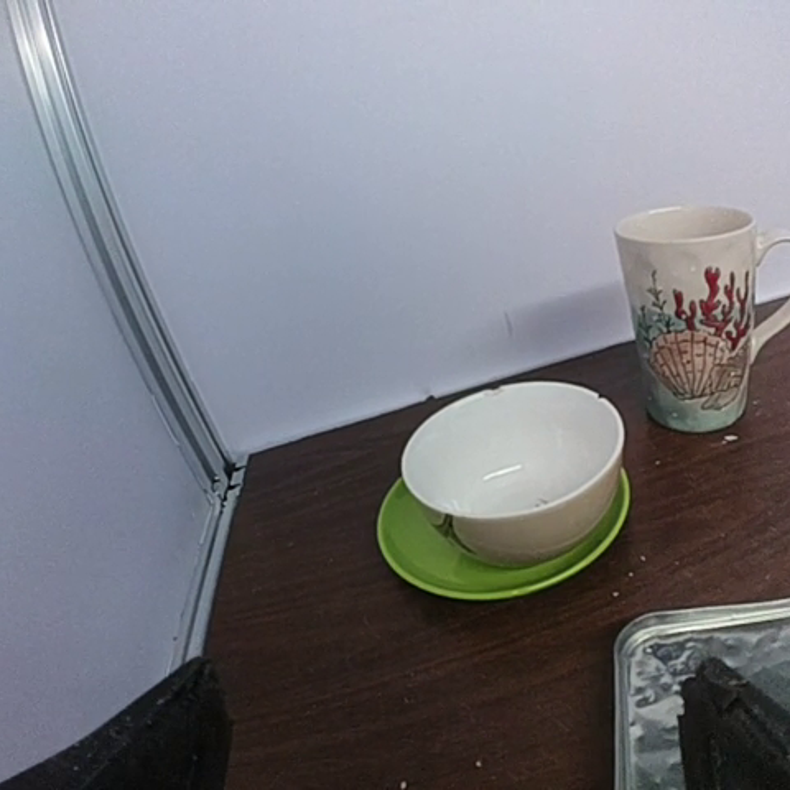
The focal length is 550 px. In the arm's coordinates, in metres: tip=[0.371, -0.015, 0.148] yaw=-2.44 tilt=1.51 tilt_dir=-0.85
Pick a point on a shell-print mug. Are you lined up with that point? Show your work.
Shell-print mug: at (692, 259)
Where the gripper would land, going straight down: below the image
Gap right in the image ~ 0.140 m
Gap up in the image ~ 0.240 m
Image right, in the arm's axes = (cos(yaw), sin(yaw)) = (cos(-2.44), sin(-2.44)) = (-0.764, -0.645)
Image up, in the arm's axes = (-sin(yaw), cos(yaw)) = (0.645, -0.764)
Move = gap right * image right + gap up * image up = 0.140 * (-0.764, -0.645) + 0.240 * (0.645, -0.764) = (0.048, -0.274) m
Target = tip + move = (0.371, -0.015) + (0.048, -0.274) = (0.419, -0.289) m
Length of the move = sqrt(0.048**2 + (-0.274)**2) = 0.278 m
Lined up (within 0.02 m)? 0.278 >= 0.02, so no
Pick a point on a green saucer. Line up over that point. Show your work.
Green saucer: at (413, 550)
Where the gripper would land, going straight down: below the image
Gap right in the image ~ -0.055 m
Gap up in the image ~ 0.179 m
Image right, in the arm's axes = (cos(yaw), sin(yaw)) = (cos(-2.44), sin(-2.44)) = (-0.764, -0.645)
Image up, in the arm's axes = (-sin(yaw), cos(yaw)) = (0.645, -0.764)
Move = gap right * image right + gap up * image up = -0.055 * (-0.764, -0.645) + 0.179 * (0.645, -0.764) = (0.157, -0.101) m
Target = tip + move = (0.371, -0.015) + (0.157, -0.101) = (0.528, -0.116) m
Length of the move = sqrt(0.157**2 + (-0.101)**2) = 0.187 m
Lined up to begin with (within 0.02 m)? 0.187 >= 0.02, so no
